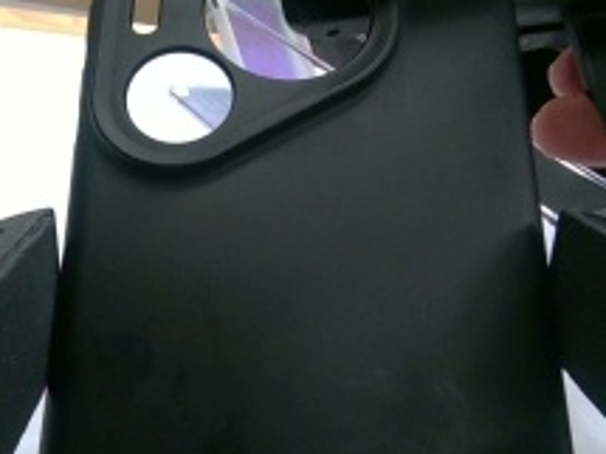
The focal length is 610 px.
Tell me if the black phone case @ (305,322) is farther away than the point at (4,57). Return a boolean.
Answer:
False
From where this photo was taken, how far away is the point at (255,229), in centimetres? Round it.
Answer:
Approximately 9 centimetres
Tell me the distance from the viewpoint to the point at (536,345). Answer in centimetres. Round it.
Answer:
Approximately 9 centimetres
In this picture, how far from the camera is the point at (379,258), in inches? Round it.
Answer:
Approximately 4 inches
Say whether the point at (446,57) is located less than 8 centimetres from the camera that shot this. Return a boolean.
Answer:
False
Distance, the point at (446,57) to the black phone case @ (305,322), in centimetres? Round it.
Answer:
Approximately 5 centimetres
